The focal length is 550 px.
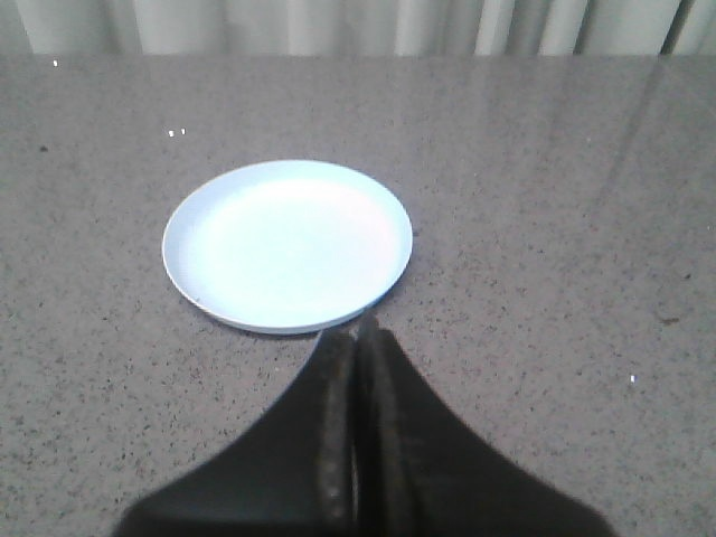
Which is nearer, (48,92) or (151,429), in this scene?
(151,429)

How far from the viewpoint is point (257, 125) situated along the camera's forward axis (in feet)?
1.815

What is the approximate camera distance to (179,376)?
339mm

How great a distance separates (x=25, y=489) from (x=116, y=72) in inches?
18.90

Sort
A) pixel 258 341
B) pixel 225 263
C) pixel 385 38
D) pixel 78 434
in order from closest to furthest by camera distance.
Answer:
pixel 78 434
pixel 258 341
pixel 225 263
pixel 385 38

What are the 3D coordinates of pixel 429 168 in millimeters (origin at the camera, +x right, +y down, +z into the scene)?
(65, -70, 508)

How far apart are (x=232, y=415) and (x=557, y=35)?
2.023ft

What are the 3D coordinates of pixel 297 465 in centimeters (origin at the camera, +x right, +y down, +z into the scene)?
(-0.8, 2.7, 6.8)

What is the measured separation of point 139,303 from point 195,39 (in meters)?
0.407

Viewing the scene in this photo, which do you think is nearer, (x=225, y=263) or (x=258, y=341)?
(x=258, y=341)

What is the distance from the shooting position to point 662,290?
0.399 metres

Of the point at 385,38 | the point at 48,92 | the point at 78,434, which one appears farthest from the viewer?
the point at 385,38

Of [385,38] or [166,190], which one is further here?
[385,38]

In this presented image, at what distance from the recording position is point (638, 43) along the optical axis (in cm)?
71.2

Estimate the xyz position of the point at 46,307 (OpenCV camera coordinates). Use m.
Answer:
(-0.212, 0.043, 0.376)

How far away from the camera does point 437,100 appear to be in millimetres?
601

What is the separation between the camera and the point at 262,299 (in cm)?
38.5

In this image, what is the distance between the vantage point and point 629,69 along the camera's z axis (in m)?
0.667

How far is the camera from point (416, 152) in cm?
52.6

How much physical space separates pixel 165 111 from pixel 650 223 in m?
0.469

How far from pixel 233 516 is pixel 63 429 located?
1.014 ft

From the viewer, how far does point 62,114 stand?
0.557m

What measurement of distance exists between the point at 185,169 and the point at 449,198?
23.7cm
